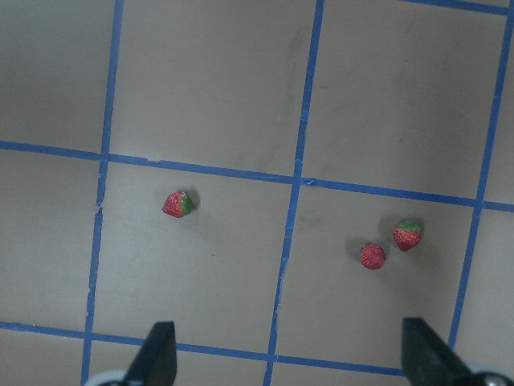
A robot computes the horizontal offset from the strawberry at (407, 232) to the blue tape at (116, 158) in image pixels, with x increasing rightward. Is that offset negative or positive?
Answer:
Negative.
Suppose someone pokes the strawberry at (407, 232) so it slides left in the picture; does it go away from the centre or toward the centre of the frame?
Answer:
Toward the centre.
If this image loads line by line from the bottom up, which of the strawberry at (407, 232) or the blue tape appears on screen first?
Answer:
The strawberry.
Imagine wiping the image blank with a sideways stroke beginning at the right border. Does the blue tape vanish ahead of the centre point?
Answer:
No.
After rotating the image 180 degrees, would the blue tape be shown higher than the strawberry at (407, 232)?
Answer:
No.
